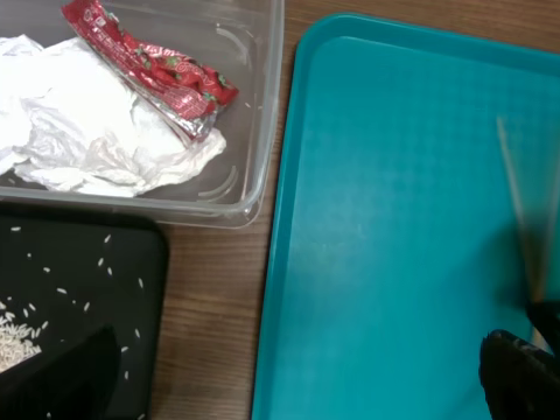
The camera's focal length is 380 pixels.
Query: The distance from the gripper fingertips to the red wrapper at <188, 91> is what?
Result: 24.2 cm, roughly.
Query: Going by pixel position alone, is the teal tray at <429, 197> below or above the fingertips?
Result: The teal tray at <429, 197> appears above the fingertips in the frame.
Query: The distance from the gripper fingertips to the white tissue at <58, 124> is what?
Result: 27.3 cm, roughly.
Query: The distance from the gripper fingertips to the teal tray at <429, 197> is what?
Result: 28.0 cm, roughly.
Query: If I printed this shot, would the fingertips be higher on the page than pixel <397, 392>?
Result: Yes.
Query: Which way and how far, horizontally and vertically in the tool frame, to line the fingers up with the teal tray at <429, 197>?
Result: Move the gripper 11.7 cm to the right and 6.9 cm down.
